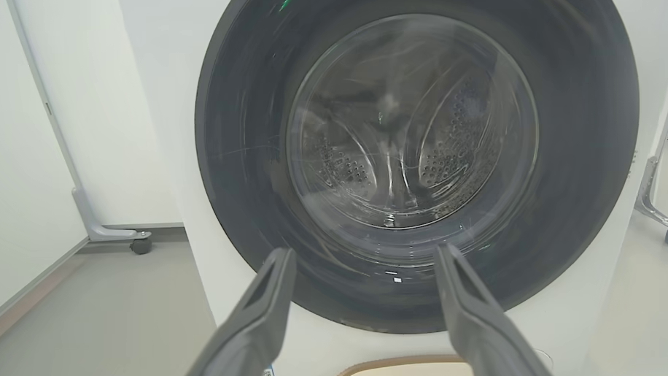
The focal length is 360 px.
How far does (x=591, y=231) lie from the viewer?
0.398 metres

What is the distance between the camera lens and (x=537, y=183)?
414 millimetres

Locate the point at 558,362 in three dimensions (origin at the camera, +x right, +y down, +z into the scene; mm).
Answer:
(365, 282, 531)

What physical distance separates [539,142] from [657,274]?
0.818 m

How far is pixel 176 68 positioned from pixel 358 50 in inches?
7.58

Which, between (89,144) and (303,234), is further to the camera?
(89,144)

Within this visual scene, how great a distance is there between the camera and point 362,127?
449 mm

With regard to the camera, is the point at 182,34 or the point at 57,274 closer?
the point at 182,34

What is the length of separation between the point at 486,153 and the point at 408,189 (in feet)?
0.362

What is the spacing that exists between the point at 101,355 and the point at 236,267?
537 millimetres

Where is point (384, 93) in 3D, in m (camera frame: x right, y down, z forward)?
(0.060, -0.109, 0.426)

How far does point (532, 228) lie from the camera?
0.423 meters

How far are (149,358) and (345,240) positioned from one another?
1.892ft

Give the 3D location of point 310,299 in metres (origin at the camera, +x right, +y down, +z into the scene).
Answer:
(-0.031, 0.149, 0.469)

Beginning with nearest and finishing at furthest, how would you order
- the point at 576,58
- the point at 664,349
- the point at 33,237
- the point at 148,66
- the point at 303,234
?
the point at 576,58
the point at 148,66
the point at 303,234
the point at 664,349
the point at 33,237

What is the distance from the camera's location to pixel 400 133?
1.485 ft

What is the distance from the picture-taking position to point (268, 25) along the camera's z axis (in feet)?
1.168

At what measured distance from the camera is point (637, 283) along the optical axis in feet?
2.731

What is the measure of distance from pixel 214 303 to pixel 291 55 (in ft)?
1.182

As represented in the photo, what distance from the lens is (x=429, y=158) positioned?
466 millimetres

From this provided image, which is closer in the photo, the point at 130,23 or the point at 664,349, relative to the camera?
the point at 130,23

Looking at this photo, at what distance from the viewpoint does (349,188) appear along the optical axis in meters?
0.475

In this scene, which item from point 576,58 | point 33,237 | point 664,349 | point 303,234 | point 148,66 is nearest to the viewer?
point 576,58
